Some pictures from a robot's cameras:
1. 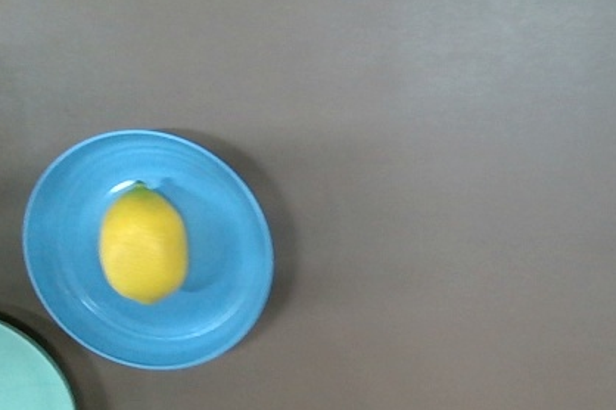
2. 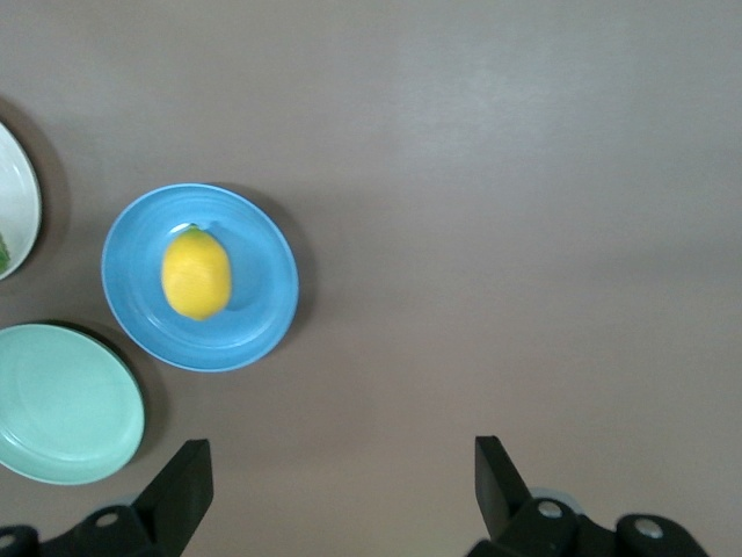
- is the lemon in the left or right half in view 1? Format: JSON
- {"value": "left"}
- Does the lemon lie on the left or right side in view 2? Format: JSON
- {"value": "left"}
